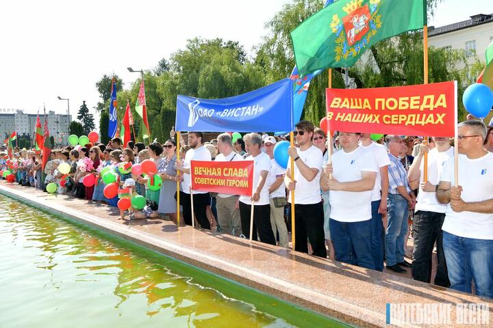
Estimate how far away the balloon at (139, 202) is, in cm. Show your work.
Edges: (138, 194), (138, 210)
Physical size ≈ 31.9 cm
Apparent size = 210 − 194 = 16 px
Focal length ≈ 430 px
Distance = focal length × physical size ÷ apparent size = 430 × 31.9 ÷ 16 = 857.3 cm
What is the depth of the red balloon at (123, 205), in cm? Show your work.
Edges: (117, 204), (131, 204)
Physical size ≈ 29.2 cm
Apparent size = 131 − 117 = 14 px
Distance = focal length × physical size ÷ apparent size = 430 × 29.2 ÷ 14 = 896.9 cm
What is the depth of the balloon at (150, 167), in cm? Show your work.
Edges: (140, 167), (157, 167)
Physical size ≈ 32.5 cm
Apparent size = 157 − 140 = 17 px
Distance = focal length × physical size ÷ apparent size = 430 × 32.5 ÷ 17 = 822.1 cm
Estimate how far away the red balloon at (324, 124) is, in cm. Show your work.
Edges: (326, 116), (326, 133)
Physical size ≈ 29.0 cm
Apparent size = 133 − 116 = 17 px
Distance = focal length × physical size ÷ apparent size = 430 × 29.0 ÷ 17 = 733.5 cm
